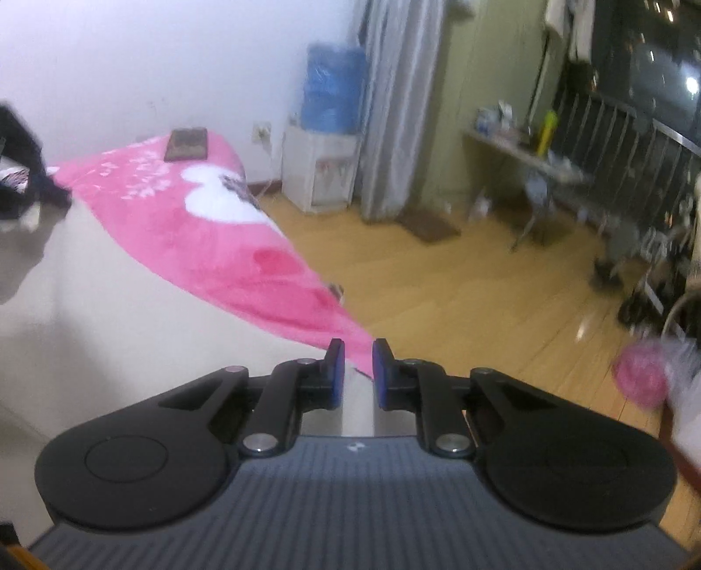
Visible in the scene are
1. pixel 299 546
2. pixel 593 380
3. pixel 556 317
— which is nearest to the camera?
pixel 299 546

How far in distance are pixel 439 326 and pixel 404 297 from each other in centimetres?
17.8

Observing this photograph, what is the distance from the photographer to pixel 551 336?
3.732 ft

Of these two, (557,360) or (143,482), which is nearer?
(143,482)

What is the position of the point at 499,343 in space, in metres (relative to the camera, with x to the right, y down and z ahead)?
(0.503, 0.207, 1.067)

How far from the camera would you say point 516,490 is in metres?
0.043

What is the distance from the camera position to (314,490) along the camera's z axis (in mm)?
47

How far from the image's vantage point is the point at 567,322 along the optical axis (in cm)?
123.0

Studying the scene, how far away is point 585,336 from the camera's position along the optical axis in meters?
1.161

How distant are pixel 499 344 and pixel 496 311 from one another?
19.7 cm

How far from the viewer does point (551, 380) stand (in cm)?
93.9

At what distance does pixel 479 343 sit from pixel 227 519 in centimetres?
112.0

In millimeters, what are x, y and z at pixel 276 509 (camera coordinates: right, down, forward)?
(-13, 36, 42)

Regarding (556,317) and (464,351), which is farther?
(556,317)

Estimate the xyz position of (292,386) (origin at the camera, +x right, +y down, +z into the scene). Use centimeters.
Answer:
(-1.7, 2.7, 8.2)

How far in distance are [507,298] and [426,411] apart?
139.2cm

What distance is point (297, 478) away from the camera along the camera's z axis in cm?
5.0

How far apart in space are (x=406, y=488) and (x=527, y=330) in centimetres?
128.8

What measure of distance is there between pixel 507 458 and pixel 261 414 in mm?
54

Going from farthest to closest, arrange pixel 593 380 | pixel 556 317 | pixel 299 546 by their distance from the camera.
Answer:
pixel 556 317, pixel 593 380, pixel 299 546

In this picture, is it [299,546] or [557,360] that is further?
[557,360]

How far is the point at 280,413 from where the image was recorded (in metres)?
0.070

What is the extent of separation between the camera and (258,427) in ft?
0.210
